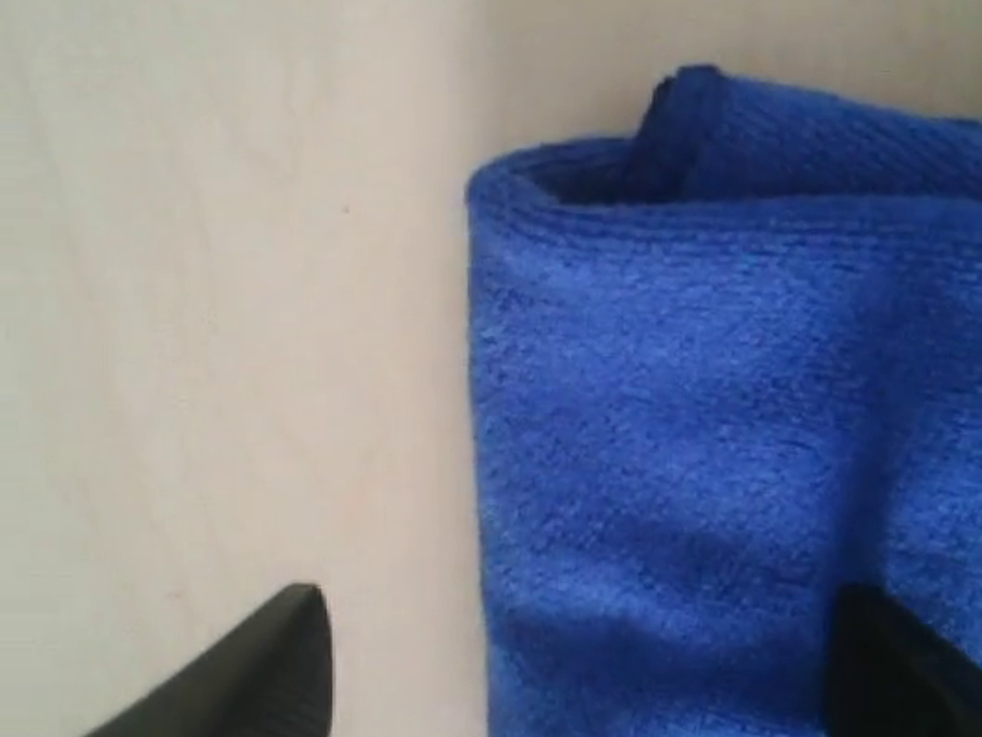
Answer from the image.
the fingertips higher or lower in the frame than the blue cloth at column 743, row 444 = lower
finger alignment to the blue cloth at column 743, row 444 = right: 0.8 inches, then up: 1.1 inches
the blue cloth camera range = 4.5 inches
